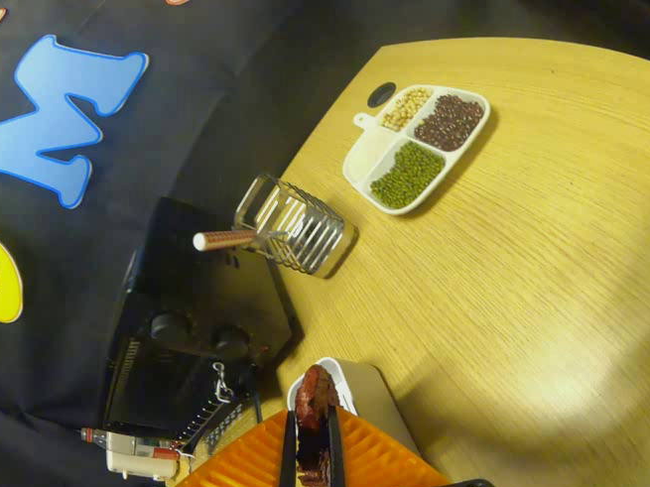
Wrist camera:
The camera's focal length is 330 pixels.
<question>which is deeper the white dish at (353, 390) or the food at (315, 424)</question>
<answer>white dish</answer>
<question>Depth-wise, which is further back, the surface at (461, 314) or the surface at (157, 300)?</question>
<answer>surface at (157, 300)</answer>
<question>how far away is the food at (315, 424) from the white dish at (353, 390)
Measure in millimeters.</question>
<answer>80</answer>
